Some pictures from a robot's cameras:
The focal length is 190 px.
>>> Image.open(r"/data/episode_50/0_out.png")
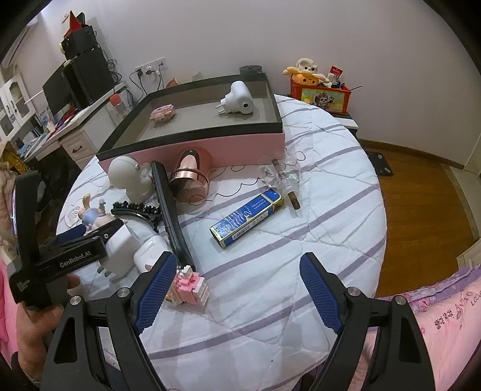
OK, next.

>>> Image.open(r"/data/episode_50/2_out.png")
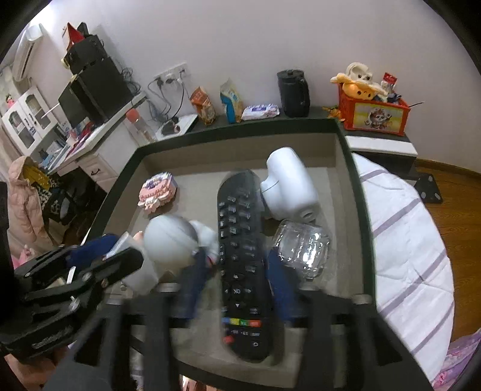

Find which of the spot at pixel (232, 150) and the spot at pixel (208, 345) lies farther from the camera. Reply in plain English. Between the spot at pixel (232, 150) and the spot at pixel (208, 345), the more distant from the lens is the spot at pixel (232, 150).
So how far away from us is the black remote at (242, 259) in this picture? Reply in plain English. Measured from the camera, the black remote at (242, 259) is 12.4cm away.
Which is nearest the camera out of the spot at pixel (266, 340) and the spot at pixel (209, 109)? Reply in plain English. When the spot at pixel (266, 340) and the spot at pixel (209, 109) are compared by distance to the camera, the closer is the spot at pixel (266, 340).
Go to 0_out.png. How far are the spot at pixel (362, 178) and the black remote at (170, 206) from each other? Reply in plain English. The black remote at (170, 206) lies at a distance from the spot at pixel (362, 178) of about 23.4cm.
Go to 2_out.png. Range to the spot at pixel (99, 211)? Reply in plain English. The distance from the camera to the spot at pixel (99, 211) is 19.3cm.
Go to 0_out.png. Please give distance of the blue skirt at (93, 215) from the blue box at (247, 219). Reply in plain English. The real-world distance between the blue skirt at (93, 215) and the blue box at (247, 219) is approximately 19.7cm.
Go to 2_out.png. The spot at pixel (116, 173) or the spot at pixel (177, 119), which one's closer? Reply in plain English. Depth-wise, of the spot at pixel (177, 119) and the spot at pixel (116, 173), the nearer is the spot at pixel (116, 173).
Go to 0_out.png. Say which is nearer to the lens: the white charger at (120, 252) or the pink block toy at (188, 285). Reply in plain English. Between the white charger at (120, 252) and the pink block toy at (188, 285), the one closer to the camera is the pink block toy.
